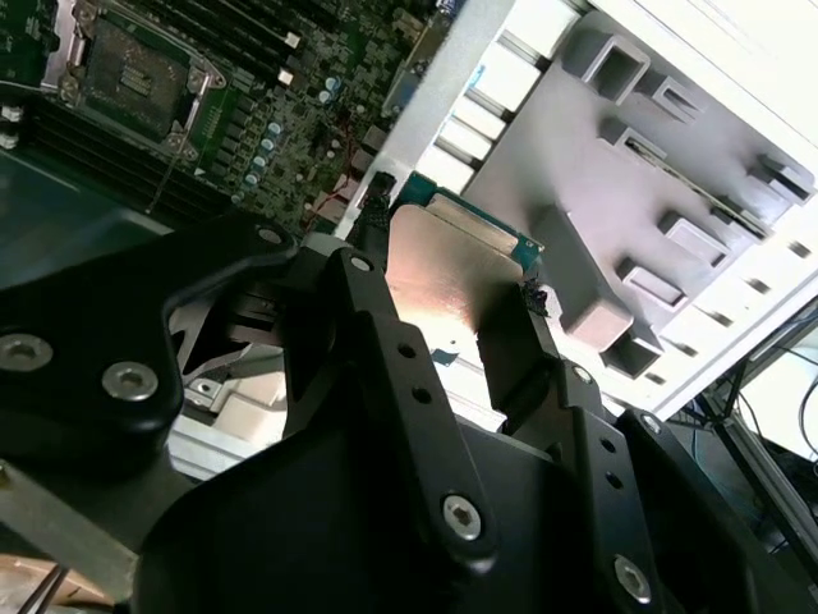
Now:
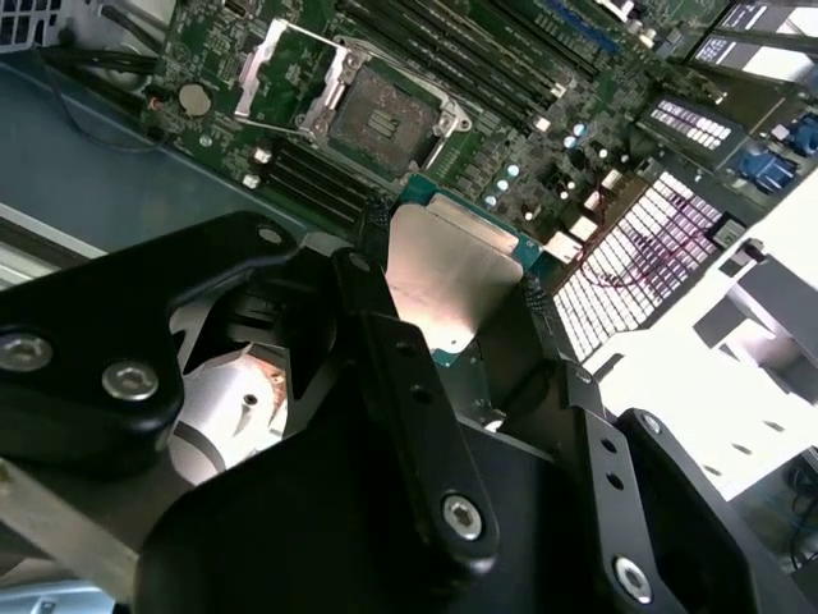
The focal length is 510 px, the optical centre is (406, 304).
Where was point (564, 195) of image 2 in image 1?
[330, 153]
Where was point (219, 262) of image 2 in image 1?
on the gripper
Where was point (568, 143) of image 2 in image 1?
[323, 99]
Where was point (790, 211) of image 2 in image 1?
[408, 141]
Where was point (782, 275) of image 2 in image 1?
[564, 236]
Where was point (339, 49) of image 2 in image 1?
[60, 1]
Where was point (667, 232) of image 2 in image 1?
hidden
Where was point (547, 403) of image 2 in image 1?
on the gripper
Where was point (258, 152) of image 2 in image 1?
[5, 110]
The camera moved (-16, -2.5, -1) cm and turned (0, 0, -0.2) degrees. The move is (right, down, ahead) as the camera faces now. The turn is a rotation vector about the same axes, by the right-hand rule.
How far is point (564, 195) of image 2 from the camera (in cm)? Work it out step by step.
Match in image 1: (330, 153)
Lens distortion: small
Without the rotation = (330, 153) rotated by (0, 0, 0.2) degrees = (331, 153)
Shift in x = 331 - 564 = -233 px
Pixels from centre = 331 - 406 = -75 px
Depth = (focal length * move right - pixels from centre * move ahead) / shift = (510 * (-16) - (-75) * (-1)) / (-233) = (-8160 - 75) / (-233) = -8235 / (-233) = 35.3 cm
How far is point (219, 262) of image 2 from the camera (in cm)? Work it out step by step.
Match in image 1: it moves with the camera, so can't triangulate
Estimated depth ~ 9.2 cm
